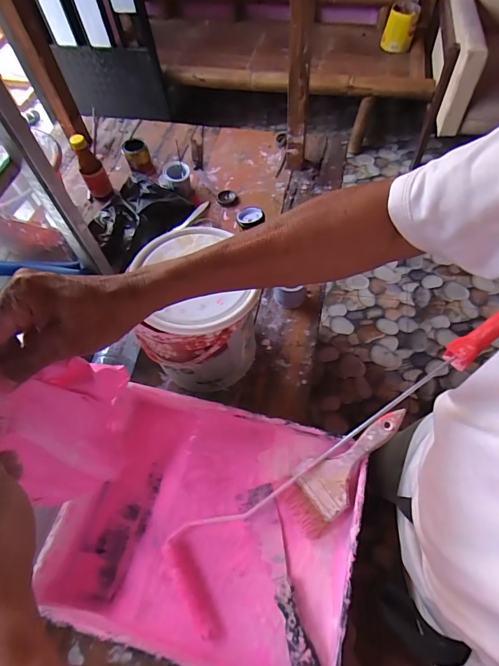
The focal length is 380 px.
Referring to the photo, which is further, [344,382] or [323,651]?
[344,382]

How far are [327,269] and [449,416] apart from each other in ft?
0.597

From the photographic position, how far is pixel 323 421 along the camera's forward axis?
136.9cm

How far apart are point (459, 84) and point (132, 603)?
1.959m

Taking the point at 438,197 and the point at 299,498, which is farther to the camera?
the point at 299,498

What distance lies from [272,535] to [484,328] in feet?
1.268

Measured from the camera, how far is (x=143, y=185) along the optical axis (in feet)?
2.702

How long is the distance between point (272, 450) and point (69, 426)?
0.286 metres

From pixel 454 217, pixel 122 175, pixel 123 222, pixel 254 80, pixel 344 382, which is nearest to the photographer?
pixel 454 217

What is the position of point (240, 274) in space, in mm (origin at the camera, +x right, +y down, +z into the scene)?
(-7, -47, 307)

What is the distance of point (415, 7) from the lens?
6.389 ft

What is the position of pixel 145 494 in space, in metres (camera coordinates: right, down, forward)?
(-0.149, 0.231, 0.550)

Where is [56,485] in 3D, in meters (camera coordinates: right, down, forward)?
(-0.180, 0.142, 0.359)

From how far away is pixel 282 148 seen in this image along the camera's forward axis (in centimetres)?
96.4

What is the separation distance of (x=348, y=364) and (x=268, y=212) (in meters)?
0.799

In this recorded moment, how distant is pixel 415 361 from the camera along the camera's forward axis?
144.5cm

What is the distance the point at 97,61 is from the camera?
187.8 centimetres

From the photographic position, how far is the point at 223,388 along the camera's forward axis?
65.7 centimetres

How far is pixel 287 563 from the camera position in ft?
1.495

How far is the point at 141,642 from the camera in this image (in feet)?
1.341

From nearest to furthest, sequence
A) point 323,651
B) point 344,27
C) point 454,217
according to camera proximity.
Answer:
point 454,217, point 323,651, point 344,27

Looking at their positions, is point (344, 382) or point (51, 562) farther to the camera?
point (344, 382)

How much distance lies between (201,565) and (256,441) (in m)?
0.167
